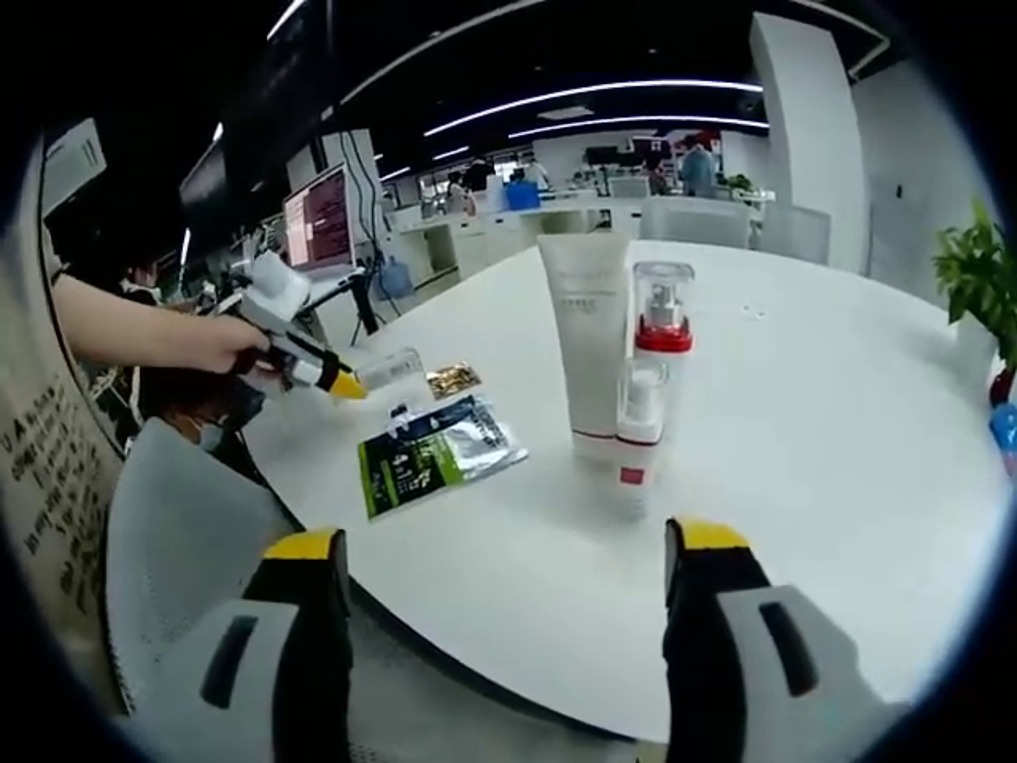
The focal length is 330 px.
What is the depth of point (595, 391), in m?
0.238
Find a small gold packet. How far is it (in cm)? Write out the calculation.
Location: (453, 379)
Edge pixels: (431, 387), (474, 371)
Size in pixels = √((474 − 431)² + (387 − 371)²) = 46 px
True size ≈ 6.1 cm
Distance from the camera = focal length × true size ÷ size in pixels = 330 × 6.1 ÷ 46 = 43.8 cm
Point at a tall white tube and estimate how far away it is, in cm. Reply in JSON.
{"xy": [585, 326], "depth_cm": 21.5}
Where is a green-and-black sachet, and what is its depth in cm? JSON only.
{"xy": [433, 453], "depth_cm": 32.0}
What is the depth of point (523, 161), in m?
4.737
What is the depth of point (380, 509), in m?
0.270
